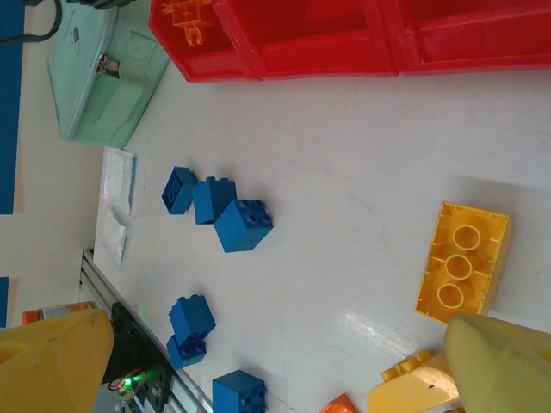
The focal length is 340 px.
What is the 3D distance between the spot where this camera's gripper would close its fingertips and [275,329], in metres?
0.218

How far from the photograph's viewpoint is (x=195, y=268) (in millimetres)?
396

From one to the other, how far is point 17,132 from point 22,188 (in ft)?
0.328

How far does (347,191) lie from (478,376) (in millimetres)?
176

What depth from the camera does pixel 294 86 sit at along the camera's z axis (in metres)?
0.289

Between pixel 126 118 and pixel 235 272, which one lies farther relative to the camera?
pixel 126 118

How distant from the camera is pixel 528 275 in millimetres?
170

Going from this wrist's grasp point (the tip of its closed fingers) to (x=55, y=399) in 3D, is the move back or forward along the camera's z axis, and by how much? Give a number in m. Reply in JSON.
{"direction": "back", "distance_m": 0.021}

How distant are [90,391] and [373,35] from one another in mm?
197

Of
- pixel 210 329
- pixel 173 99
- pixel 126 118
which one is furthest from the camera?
pixel 126 118

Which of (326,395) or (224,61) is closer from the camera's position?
(326,395)

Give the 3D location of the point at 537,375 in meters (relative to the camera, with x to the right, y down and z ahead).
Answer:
(0.049, 0.032, 0.063)

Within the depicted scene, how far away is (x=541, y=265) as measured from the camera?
166 millimetres

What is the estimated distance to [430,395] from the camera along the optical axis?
0.567ft

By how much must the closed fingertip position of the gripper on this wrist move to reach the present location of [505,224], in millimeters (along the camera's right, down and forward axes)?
(108, -25, 64)

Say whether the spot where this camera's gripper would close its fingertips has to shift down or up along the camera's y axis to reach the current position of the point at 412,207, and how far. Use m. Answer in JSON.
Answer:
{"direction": "up", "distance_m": 0.033}

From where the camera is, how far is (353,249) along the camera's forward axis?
0.244 m

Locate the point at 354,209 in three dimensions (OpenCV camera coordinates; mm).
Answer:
(58, 2, 244)

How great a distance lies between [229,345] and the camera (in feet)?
1.136

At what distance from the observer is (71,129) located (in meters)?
0.483

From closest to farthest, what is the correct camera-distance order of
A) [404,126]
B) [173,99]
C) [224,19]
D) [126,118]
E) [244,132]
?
[404,126], [224,19], [244,132], [173,99], [126,118]

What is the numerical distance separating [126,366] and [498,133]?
1.651 feet

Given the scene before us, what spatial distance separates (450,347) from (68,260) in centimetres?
77.7

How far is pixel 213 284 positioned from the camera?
368mm

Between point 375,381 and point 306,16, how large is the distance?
0.927 feet

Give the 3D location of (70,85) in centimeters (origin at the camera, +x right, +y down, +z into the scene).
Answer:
(-29.7, -17.7, 48.9)
